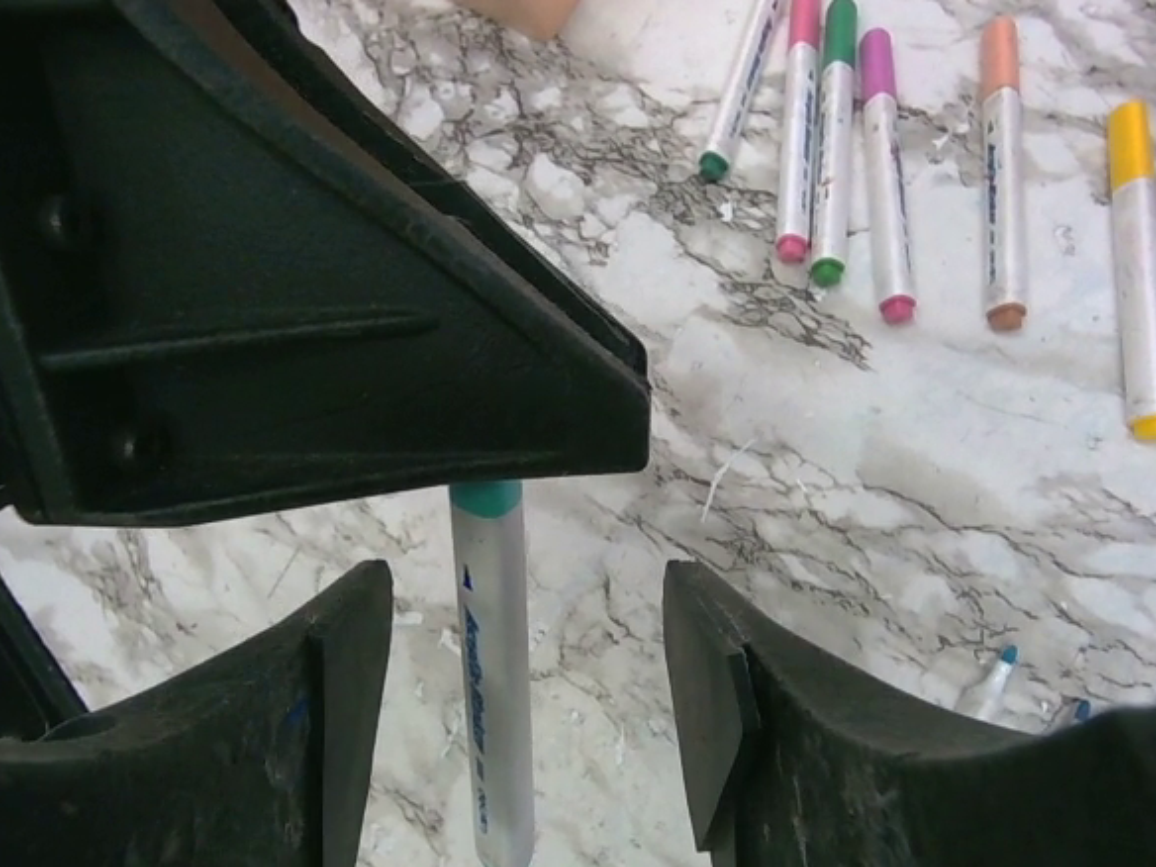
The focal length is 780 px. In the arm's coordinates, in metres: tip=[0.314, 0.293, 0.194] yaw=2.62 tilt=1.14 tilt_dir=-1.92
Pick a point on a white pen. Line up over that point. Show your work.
White pen: at (487, 515)
Spot straight below the gripper: (528, 574)
Offset right in the picture ~ 0.003 m
Offset up in the picture ~ 0.007 m
Picture right, in the arm's axes = (cos(yaw), sin(yaw)) = (cos(2.62), sin(2.62)) = (-0.867, 0.498)
Picture up, in the arm's axes = (-sin(yaw), cos(yaw)) = (-0.498, -0.867)
Move = offset right * picture right + offset up * picture up = 0.003 * (-0.867, 0.498) + 0.007 * (-0.498, -0.867) = (-0.006, -0.005) m
Goal = tip + move = (0.314, 0.293) + (-0.006, -0.005) = (0.308, 0.288) m
Distance to move = sqrt((-0.006)**2 + (-0.005)**2) = 0.008 m
Lined up before moving (within 0.02 m)? 0.008 < 0.02, so yes
